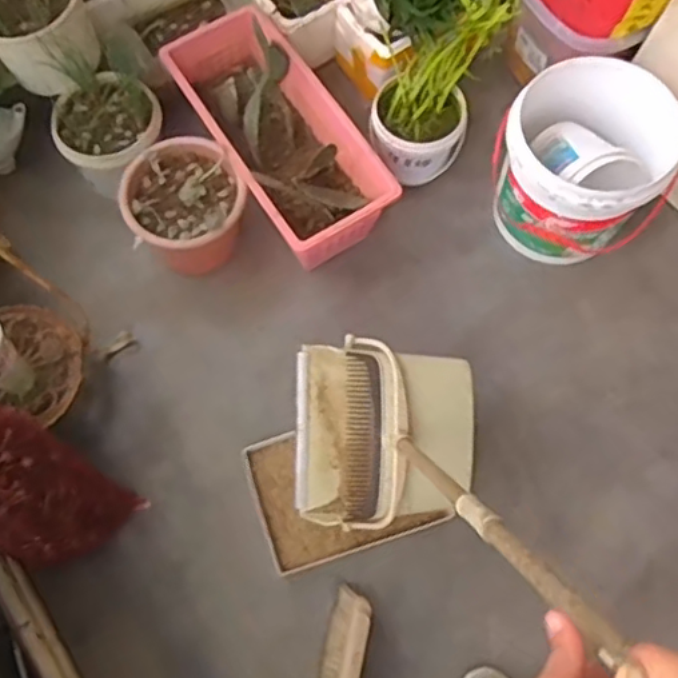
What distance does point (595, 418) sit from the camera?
4.156 ft

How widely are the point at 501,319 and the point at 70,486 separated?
0.743 metres

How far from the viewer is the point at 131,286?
136.9cm

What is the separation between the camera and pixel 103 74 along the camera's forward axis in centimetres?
129.6

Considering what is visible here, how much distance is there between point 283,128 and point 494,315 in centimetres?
50.0

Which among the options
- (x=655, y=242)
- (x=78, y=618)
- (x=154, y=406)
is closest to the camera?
(x=78, y=618)

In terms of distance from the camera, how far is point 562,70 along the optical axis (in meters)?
1.276

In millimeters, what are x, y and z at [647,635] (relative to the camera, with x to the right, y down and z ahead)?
(436, 420, 1078)

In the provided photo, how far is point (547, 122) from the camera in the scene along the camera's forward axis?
1339 mm

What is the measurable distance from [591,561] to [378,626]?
0.336 meters

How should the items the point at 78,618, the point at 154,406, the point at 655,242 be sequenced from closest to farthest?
the point at 78,618 < the point at 154,406 < the point at 655,242

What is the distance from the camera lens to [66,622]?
1.103 meters

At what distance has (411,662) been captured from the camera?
1.117 m

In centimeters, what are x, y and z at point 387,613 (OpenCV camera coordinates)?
(7.4, 41.8, 114.2)

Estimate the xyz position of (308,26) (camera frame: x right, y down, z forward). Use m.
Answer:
(-0.057, -0.584, 1.396)

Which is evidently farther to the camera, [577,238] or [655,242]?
[655,242]

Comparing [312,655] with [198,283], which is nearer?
[312,655]

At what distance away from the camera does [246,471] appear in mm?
1208

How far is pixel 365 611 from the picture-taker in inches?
42.24

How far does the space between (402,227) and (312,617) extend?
27.43 inches

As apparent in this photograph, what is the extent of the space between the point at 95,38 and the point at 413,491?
946 mm

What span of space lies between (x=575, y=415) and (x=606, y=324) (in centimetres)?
19.2

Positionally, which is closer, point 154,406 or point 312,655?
point 312,655
